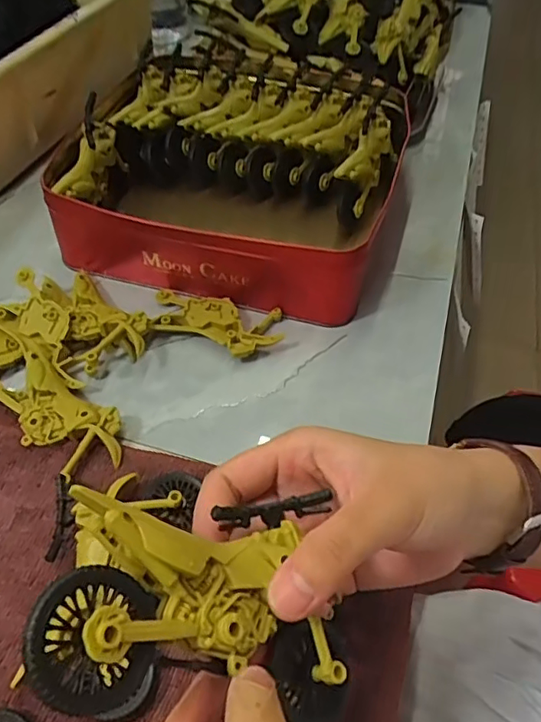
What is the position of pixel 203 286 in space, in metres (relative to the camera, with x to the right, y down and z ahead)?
(-0.048, -0.054, 0.421)

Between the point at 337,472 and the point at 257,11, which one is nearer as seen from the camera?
the point at 337,472

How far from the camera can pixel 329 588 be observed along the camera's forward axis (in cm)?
18.8

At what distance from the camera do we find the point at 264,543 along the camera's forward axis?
208mm

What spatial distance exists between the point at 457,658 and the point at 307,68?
0.48 meters

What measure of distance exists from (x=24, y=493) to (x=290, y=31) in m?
0.45

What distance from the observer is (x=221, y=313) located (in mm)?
407

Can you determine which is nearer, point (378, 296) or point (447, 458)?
point (447, 458)

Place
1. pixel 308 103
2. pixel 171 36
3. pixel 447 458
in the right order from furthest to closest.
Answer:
pixel 171 36
pixel 308 103
pixel 447 458

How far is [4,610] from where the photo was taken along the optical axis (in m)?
0.28

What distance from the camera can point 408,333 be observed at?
0.43 meters

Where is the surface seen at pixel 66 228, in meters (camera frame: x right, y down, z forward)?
(-0.145, -0.094, 0.414)

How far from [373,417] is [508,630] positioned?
17.4 centimetres

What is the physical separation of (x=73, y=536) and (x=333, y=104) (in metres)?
0.39

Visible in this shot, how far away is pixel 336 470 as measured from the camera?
22.9 centimetres

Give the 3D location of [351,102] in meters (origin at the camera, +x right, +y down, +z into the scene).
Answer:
(0.067, -0.214, 0.484)

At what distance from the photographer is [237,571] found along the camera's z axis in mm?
191

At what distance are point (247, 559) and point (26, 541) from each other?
6.42 inches

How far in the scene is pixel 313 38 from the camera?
537 mm

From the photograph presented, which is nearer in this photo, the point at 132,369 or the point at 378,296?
the point at 132,369

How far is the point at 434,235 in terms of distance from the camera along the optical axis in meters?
0.49

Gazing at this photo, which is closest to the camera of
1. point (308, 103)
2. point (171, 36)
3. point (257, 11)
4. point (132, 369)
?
point (132, 369)

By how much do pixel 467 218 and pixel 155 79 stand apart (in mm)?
298
